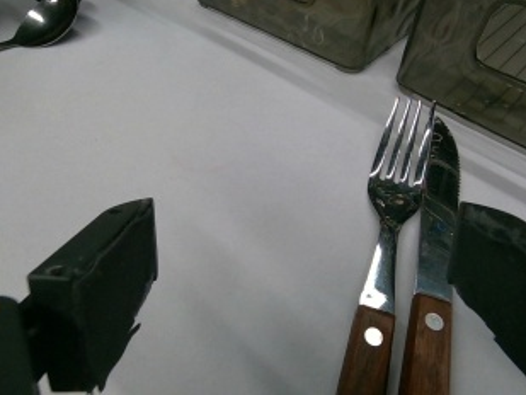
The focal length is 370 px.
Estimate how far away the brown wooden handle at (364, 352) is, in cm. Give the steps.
Real span: about 1.3 cm
Edges: (348, 349), (388, 357)
Span in the image = sqrt((388 - 348)^2 + (357 - 349)^2) = 41 px
Distance = focal length * real span / span in the image = 370 * 1.3 / 41 = 11.7 cm
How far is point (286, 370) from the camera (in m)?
0.12
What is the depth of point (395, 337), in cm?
12.7
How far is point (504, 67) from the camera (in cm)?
22.4
